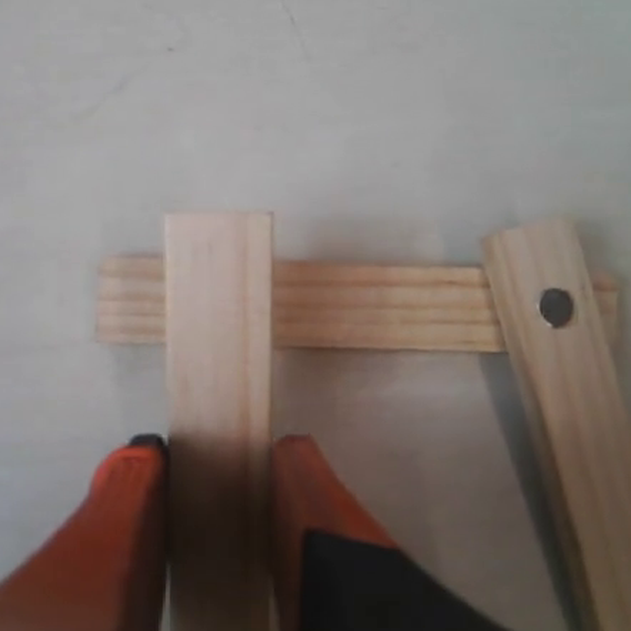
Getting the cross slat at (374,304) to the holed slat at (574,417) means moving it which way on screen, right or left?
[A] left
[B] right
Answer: [B] right
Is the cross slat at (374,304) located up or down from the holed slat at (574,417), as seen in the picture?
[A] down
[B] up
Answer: [B] up
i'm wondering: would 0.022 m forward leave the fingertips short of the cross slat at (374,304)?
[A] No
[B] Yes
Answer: [B] Yes
